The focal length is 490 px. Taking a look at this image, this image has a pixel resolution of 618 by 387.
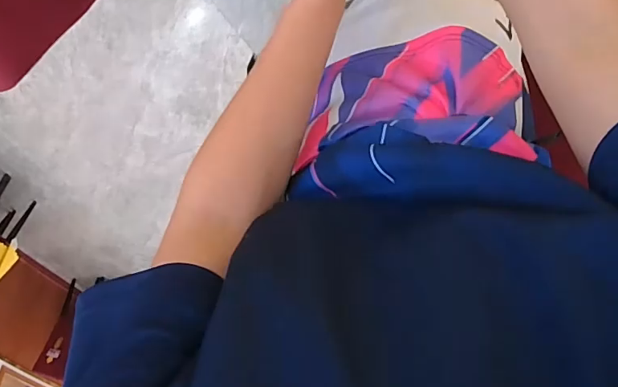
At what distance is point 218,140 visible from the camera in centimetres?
39.1

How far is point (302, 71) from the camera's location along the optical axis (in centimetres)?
42.3

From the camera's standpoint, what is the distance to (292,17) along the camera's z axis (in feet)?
1.393

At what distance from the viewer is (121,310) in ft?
1.032

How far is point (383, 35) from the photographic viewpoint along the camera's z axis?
1.665 feet

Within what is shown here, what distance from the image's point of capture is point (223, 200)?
376 millimetres

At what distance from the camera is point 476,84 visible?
1.412ft

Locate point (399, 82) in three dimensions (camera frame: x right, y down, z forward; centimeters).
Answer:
(8.6, -10.3, 45.4)

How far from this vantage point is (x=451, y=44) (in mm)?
443

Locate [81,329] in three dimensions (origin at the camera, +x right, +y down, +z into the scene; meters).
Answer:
(-0.161, 0.104, 0.321)

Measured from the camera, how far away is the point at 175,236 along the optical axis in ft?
1.212
